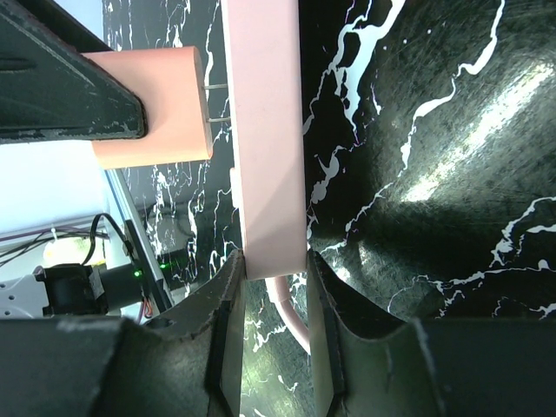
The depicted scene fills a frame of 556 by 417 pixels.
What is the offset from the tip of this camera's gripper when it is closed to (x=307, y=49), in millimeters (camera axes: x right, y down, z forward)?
(13, -92, 2)

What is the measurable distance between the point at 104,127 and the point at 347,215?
10.2 cm

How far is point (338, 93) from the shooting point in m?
0.14

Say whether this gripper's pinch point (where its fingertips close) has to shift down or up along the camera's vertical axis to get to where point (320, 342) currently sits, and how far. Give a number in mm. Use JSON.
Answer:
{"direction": "down", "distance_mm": 17}

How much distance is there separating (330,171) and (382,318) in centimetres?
8.9

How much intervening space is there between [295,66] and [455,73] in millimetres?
53

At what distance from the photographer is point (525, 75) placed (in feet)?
0.29

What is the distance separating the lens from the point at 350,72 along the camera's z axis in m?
0.13

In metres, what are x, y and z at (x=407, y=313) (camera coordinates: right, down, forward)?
(0.051, 0.041, 0.137)

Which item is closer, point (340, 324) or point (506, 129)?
point (340, 324)

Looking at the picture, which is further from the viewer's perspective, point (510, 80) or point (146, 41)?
point (146, 41)

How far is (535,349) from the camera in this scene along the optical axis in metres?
0.03

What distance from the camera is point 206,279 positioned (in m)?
0.32

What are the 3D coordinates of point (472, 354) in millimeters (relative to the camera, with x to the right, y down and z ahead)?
(18, 13, 32)

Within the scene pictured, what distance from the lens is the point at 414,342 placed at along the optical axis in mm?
38

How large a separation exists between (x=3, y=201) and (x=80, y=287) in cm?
38.3

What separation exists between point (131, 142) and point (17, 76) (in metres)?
0.04

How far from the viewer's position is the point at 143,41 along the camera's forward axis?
0.33 metres

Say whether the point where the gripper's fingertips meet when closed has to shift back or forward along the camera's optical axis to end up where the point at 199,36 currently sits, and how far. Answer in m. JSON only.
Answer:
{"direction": "forward", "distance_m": 0.082}

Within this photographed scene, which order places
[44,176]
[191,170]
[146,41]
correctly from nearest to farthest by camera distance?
[191,170] → [146,41] → [44,176]

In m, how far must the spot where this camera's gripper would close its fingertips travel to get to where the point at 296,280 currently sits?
0.05

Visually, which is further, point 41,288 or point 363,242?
point 41,288

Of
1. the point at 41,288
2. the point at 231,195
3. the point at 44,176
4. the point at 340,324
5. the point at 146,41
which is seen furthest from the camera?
the point at 44,176

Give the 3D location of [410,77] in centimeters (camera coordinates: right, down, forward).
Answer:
(4.4, -4.6, 11.4)

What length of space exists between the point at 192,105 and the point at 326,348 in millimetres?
92

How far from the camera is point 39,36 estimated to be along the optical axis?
0.339 feet

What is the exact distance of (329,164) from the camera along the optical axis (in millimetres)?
155
